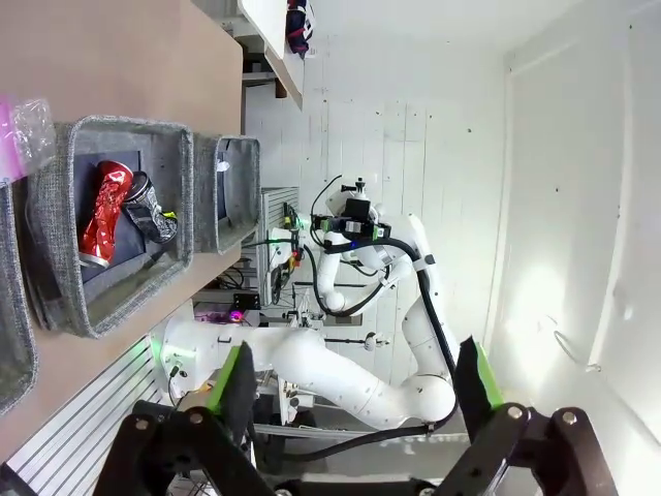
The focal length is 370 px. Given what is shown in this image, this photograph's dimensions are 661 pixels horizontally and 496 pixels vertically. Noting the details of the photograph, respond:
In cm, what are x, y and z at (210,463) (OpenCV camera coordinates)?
(-3.1, 5.3, 8.1)

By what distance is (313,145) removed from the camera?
3.506m

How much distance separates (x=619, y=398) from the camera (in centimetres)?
155.1

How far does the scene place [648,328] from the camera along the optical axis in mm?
1403

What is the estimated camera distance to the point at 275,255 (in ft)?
6.485

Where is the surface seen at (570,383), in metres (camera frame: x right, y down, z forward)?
(1.616, 0.892, 2.112)

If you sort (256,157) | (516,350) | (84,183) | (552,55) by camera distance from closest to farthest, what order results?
(84,183) < (256,157) < (552,55) < (516,350)

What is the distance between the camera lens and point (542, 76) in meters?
2.372

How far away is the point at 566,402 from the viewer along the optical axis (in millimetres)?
2126

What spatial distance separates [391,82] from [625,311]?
2.739 m

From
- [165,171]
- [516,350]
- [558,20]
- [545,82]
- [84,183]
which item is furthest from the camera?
[516,350]

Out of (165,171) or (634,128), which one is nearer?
(165,171)

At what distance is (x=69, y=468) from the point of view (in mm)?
456

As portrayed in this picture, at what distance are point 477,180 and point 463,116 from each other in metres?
0.632

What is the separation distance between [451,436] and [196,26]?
4.215 metres

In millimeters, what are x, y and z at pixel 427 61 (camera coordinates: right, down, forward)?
(867, -1806, 3146)

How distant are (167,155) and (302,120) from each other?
3138 millimetres

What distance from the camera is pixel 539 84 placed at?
244.1cm

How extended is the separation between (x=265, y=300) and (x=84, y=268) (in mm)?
1607

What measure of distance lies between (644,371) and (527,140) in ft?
7.045

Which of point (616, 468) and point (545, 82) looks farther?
point (545, 82)

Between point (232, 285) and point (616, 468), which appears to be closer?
point (616, 468)

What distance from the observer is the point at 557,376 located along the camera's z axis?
2.301m
